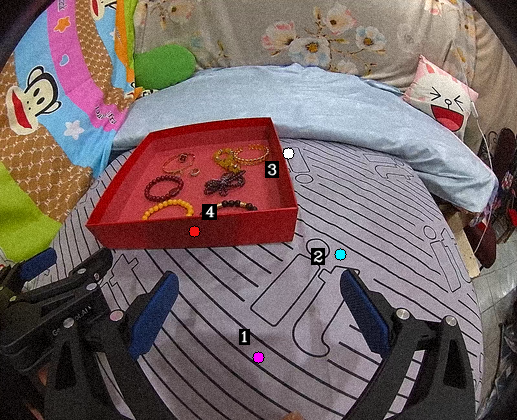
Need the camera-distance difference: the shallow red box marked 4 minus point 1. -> 4.9cm
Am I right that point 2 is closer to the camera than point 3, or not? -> yes
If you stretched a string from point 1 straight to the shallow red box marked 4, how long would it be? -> 12.8cm
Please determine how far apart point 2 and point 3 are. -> 20.2cm
